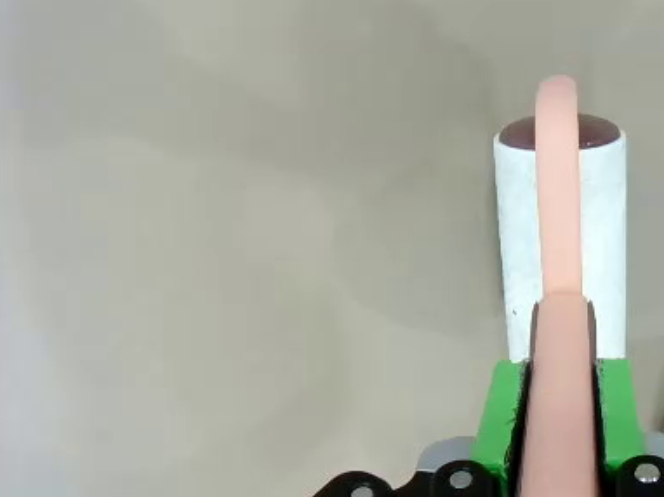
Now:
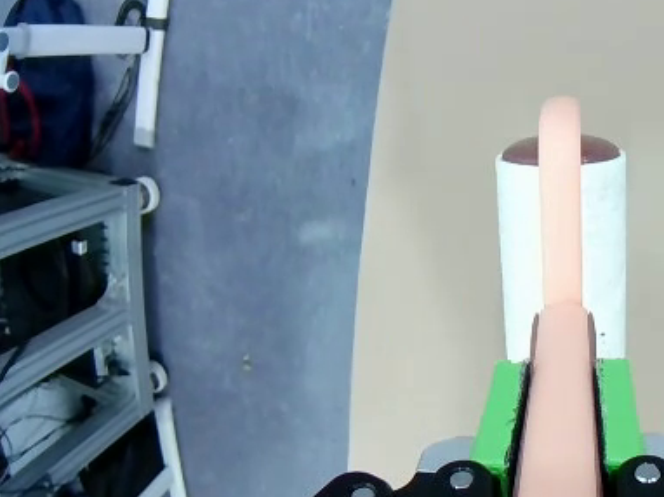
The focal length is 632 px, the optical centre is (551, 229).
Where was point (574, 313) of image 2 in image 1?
moved
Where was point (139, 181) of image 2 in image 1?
out of view
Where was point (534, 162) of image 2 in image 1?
moved
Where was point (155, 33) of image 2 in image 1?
out of view
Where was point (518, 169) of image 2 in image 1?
moved
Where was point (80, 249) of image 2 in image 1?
out of view
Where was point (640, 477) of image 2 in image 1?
on the gripper
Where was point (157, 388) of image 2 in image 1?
out of view
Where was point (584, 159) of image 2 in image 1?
moved
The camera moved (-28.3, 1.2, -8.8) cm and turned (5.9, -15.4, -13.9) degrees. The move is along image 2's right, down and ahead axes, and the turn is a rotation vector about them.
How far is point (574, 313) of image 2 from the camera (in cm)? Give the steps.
Match in image 1: it moved, so can't triangulate
Depth by eye ≈ 16.0 cm
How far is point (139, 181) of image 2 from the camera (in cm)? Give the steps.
Match in image 1: out of view, so can't triangulate
Depth by eye ≈ 130.4 cm
